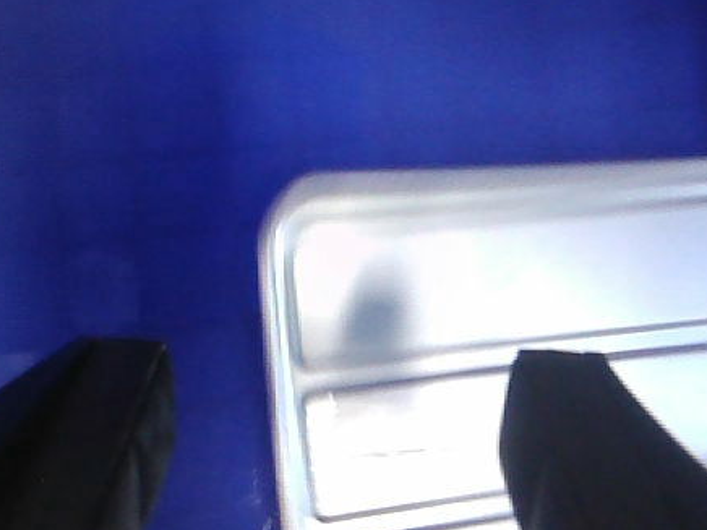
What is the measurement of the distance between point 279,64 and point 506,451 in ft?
0.633

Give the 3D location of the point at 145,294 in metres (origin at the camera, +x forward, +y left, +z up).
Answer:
(0.263, 0.069, -0.010)

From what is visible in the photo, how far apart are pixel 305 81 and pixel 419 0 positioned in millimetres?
51

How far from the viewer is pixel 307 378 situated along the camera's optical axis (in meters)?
0.258

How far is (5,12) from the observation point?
0.268m

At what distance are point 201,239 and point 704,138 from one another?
0.590 feet

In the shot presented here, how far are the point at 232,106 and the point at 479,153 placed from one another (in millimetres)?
87

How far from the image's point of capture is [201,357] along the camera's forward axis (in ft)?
0.860

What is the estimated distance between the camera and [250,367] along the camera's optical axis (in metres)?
0.264

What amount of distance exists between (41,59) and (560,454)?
0.237 meters

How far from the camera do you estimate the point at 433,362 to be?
0.256 metres

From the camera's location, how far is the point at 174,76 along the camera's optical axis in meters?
0.272

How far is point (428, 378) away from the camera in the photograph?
0.256 metres

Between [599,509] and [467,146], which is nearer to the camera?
[599,509]

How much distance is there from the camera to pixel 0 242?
0.262 meters

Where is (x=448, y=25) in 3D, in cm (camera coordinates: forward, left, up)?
(28.4, -3.4, 8.5)

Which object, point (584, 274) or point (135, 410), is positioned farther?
point (584, 274)

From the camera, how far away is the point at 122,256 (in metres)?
0.264

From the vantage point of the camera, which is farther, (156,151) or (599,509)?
(156,151)

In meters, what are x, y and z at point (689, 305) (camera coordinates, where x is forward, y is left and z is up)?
(0.268, -0.109, -0.013)

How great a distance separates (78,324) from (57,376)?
0.179 m
